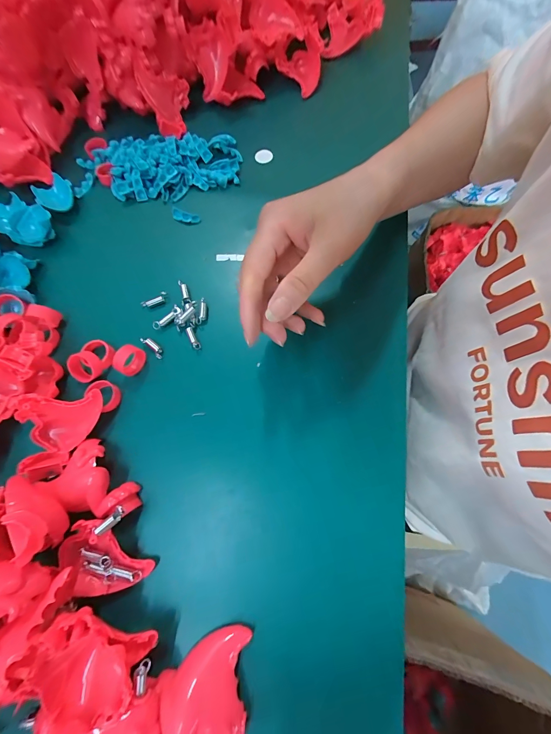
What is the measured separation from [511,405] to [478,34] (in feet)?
2.401

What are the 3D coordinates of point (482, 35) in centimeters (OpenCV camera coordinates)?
(36.1, -57.8, 54.0)

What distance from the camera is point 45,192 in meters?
0.338

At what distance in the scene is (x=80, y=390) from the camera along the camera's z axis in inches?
10.67

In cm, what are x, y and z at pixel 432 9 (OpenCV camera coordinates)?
(57.4, -130.8, 113.1)

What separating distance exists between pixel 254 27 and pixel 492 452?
513mm

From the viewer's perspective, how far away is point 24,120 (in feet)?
1.153

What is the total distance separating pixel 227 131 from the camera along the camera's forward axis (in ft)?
1.211

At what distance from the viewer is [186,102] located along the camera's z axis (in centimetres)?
38.0

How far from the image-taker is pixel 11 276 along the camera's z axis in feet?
1.034

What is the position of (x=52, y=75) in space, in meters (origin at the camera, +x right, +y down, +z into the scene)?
(-0.256, -0.334, 0.354)

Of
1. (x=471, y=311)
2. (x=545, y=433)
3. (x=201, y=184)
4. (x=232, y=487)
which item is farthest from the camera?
(x=201, y=184)

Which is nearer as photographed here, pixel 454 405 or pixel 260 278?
pixel 260 278

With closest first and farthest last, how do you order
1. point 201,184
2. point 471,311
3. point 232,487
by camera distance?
1. point 471,311
2. point 232,487
3. point 201,184

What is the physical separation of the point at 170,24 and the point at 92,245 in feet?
0.866

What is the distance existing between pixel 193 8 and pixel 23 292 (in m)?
0.380

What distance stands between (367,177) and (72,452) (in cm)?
29.3

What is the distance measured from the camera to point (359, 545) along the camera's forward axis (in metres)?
0.238

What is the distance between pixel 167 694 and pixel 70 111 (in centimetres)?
57.6

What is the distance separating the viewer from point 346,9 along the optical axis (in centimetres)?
39.9

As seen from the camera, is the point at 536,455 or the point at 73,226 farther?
the point at 73,226

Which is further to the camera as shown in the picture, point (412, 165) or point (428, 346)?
point (428, 346)

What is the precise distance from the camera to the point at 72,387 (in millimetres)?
272
